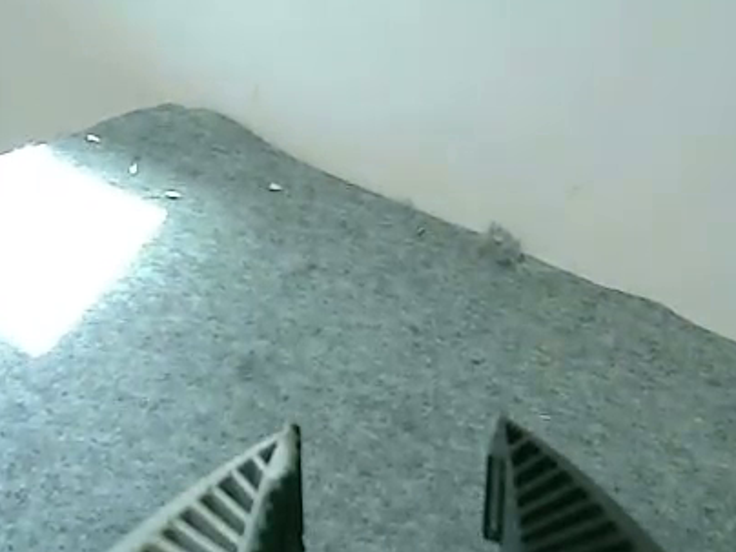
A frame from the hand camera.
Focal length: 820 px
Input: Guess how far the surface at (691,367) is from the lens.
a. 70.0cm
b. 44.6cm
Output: b
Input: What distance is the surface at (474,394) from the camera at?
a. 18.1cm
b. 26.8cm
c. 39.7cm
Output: c
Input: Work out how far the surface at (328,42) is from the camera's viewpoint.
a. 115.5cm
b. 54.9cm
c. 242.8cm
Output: b
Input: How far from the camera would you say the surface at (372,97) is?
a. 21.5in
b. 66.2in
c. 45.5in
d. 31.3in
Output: a
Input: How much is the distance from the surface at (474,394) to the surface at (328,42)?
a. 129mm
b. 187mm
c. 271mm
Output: c
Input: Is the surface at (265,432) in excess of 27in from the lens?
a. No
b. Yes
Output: a
